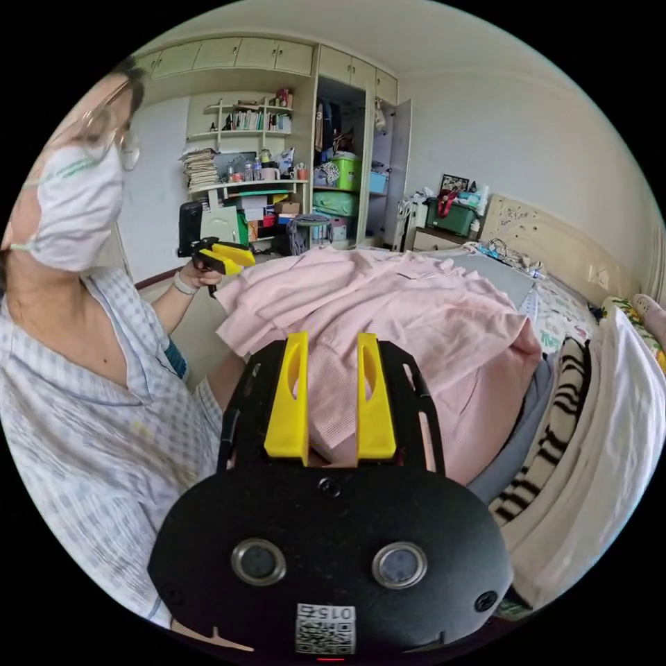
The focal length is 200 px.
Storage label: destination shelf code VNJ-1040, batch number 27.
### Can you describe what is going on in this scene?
A person in glasses and a face mask is in a bedroom, holding a gripper with yellow jaws near a garment spread out in front of them. Other folded or piled fabrics lie to the right. Behind are a cluttered desk with shelves, an open wardrobe and a bed.

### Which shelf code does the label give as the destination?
The destination shelf code is VNJ-1040.

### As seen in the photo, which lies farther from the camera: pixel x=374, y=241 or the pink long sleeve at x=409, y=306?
Pixel x=374, y=241 lies farther out.

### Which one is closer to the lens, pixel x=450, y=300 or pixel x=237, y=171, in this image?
Pixel x=450, y=300, by the look of it.

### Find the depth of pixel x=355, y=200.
Roughly 190.2cm from the viewpoint.

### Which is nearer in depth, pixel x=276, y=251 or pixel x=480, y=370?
Closer: pixel x=480, y=370

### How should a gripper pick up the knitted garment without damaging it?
Pinch an edge gently and lift slowly, without snagging the knit.

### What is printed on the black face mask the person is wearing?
The mask is white, not black.

